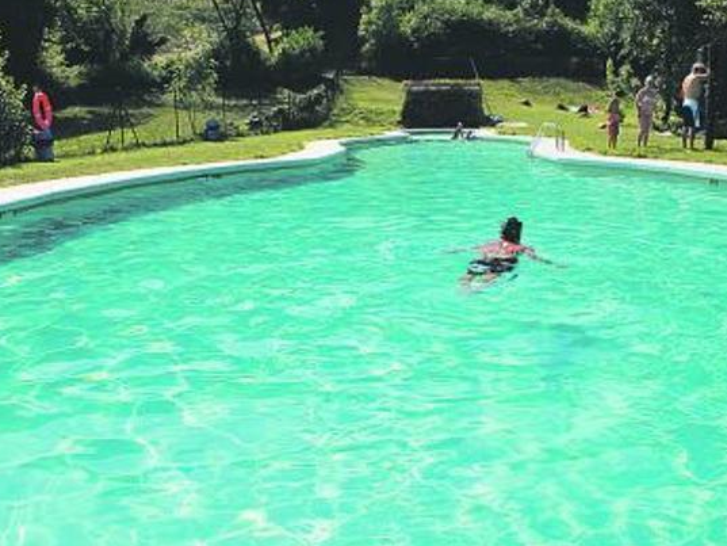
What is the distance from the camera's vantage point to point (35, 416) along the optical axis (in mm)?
8799

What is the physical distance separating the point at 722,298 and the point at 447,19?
41446 millimetres

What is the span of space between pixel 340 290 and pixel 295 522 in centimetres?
634

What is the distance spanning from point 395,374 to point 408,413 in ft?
3.44

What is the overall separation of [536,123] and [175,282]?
77.4 feet

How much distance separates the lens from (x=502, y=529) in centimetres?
655

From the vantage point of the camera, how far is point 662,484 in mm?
7136

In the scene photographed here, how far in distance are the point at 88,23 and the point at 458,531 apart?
45.9 meters

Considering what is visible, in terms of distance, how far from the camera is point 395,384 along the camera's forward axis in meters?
9.47

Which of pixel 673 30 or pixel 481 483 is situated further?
pixel 673 30

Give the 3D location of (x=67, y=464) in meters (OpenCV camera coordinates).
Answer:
(-2.37, 1.53, 7.78)

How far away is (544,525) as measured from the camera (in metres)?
6.61

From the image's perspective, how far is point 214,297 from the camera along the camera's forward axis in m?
12.8

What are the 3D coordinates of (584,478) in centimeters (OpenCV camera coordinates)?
(172, 160, 730)

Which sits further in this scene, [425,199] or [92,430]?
[425,199]

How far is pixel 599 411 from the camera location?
340 inches

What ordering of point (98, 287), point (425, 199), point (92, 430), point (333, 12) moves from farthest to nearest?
point (333, 12), point (425, 199), point (98, 287), point (92, 430)

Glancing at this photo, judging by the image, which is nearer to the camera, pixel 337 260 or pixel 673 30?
pixel 337 260

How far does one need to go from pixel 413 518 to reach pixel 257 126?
28224 mm

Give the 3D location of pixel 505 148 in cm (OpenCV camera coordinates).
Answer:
(428, -374, 2835)

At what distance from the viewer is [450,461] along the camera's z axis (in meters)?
7.65

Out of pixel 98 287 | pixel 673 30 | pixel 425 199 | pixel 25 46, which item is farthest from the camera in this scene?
pixel 25 46

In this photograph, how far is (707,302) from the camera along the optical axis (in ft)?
39.0
